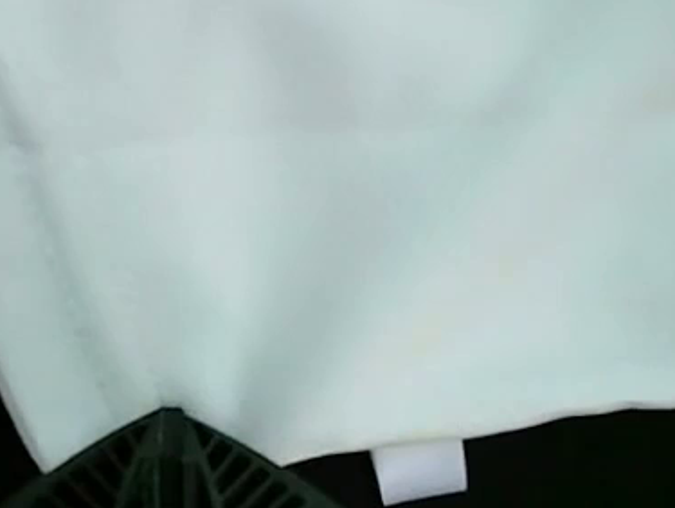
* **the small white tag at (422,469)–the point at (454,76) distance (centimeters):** 7.5
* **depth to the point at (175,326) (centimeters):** 14.6
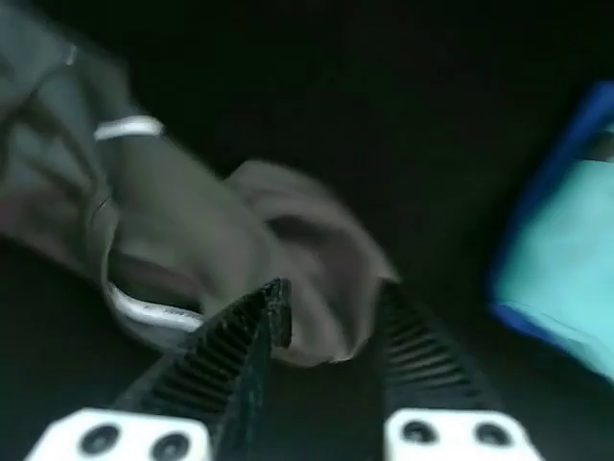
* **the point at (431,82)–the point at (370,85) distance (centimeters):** 3.9
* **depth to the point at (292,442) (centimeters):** 26.9
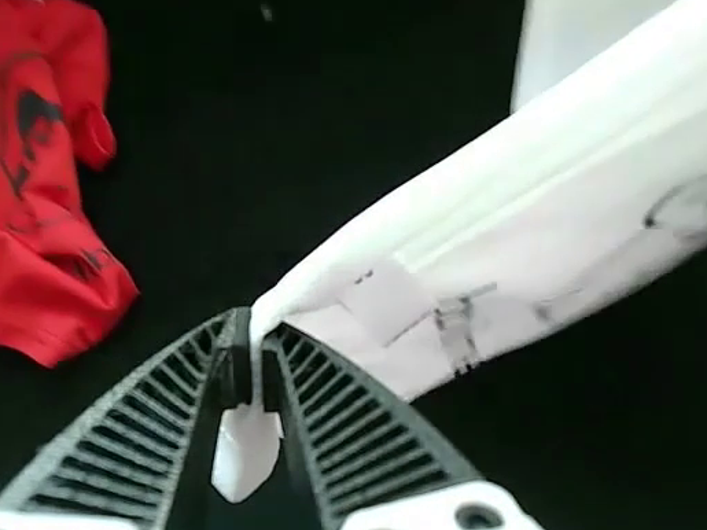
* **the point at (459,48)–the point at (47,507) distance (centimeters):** 40.4
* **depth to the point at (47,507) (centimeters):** 7.8
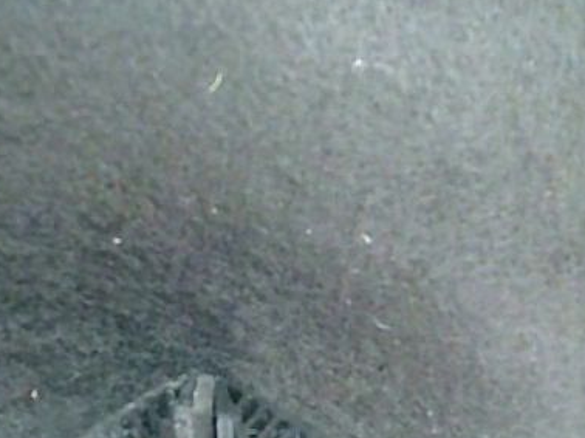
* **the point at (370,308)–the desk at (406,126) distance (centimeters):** 3.5
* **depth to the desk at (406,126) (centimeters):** 13.2
